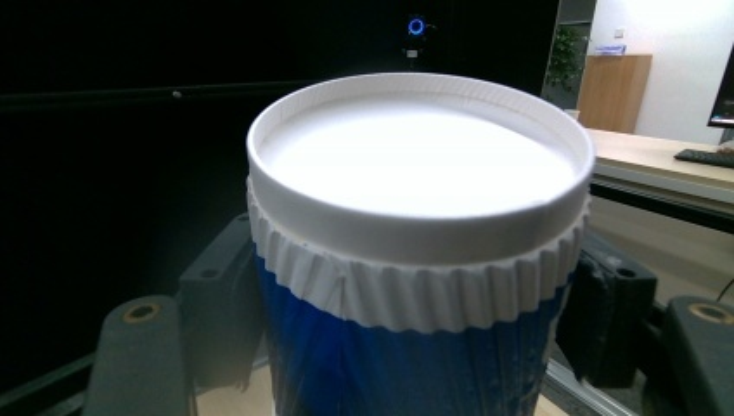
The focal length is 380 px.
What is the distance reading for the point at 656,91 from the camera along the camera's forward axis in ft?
11.720

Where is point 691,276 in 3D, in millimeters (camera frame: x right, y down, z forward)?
(1071, 227, 1230)

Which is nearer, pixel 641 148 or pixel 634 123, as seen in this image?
pixel 641 148

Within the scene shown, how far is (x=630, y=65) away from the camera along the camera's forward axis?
348.0 cm

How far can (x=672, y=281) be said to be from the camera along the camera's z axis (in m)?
1.277

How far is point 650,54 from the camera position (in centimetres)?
354.0

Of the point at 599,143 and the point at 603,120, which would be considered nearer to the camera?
the point at 599,143

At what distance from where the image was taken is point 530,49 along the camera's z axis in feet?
4.107

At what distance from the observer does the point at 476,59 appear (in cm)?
131.0

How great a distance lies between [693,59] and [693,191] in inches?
124.55

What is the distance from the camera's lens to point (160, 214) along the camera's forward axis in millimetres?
1166

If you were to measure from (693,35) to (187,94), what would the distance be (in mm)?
4217

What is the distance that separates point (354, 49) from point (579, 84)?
11.612 feet

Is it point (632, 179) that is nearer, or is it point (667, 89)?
point (632, 179)

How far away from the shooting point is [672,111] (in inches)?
137.67

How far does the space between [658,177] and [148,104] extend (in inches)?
62.02

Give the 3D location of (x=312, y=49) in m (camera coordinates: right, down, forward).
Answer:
(-0.177, -0.518, 1.233)

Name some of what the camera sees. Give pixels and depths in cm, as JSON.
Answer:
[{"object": "keyboard", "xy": [705, 156], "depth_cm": 128.7}, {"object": "desk", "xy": [639, 151], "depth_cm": 144.3}]
